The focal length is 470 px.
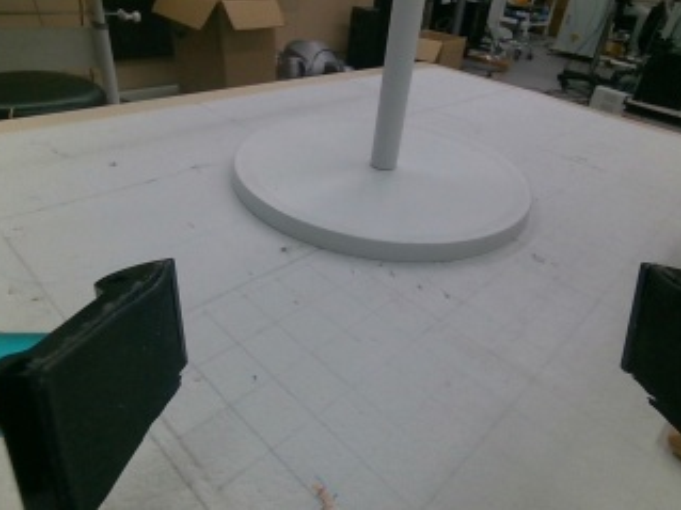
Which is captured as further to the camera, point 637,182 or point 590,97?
point 590,97

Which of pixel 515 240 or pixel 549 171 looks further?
pixel 549 171

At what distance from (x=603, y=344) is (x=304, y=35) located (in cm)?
296.3

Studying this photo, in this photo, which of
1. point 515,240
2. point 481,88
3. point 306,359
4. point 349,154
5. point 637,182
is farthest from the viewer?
point 481,88

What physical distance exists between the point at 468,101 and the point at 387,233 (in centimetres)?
39.4

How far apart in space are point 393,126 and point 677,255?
8.03 inches

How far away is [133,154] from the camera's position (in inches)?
13.64

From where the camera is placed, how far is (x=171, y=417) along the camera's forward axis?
0.16 metres

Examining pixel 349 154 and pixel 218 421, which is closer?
pixel 218 421

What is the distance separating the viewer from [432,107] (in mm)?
535

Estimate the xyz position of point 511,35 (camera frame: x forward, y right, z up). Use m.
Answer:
(3.528, 1.325, 1.706)

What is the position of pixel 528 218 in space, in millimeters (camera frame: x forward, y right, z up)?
(307, 126, 24)

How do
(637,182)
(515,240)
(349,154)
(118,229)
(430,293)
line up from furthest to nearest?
(637,182), (349,154), (515,240), (118,229), (430,293)

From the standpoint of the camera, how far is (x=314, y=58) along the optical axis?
2.46m

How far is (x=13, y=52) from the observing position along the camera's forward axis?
64.29 inches

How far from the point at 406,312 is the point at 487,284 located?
55mm

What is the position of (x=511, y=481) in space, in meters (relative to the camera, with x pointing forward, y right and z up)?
(0.152, 0.057, -0.075)

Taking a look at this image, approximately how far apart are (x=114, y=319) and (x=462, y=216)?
0.24 meters

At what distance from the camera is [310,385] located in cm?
18.0

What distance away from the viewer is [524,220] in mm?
296

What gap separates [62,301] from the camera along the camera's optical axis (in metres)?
0.21

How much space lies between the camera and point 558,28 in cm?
367.3

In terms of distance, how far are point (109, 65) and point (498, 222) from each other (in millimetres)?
1855
